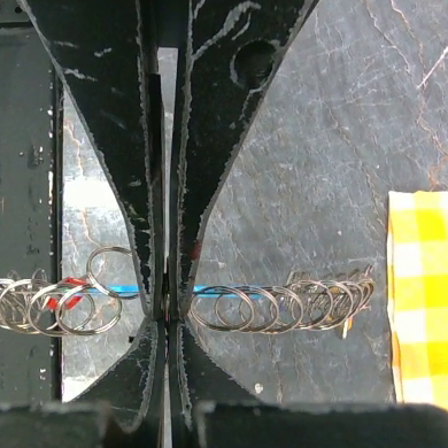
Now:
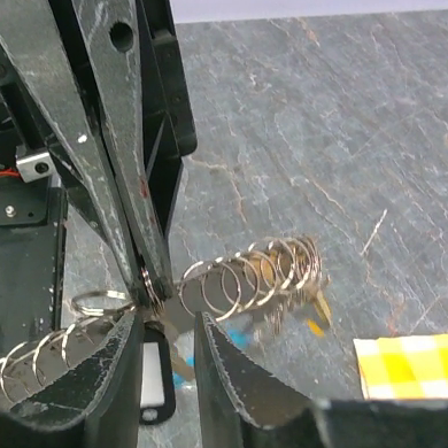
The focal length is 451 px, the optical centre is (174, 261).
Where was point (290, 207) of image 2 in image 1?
[343, 17]
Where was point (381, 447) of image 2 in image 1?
on the gripper
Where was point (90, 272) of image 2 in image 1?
hidden
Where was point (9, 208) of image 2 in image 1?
out of view
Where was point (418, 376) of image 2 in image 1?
out of view
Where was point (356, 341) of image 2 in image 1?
[391, 194]
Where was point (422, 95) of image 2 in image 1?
out of view
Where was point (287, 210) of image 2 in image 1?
[339, 22]
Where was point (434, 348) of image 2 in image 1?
out of view
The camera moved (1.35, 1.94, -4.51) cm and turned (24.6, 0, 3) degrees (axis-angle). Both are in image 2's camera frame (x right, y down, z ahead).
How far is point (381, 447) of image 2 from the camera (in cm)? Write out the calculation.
Same point in image 1: it moves with the camera, so can't triangulate
Depth ~ 3.2 cm
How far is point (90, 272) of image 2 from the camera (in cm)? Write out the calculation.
Same point in image 1: hidden, so can't triangulate
Depth ~ 43.2 cm
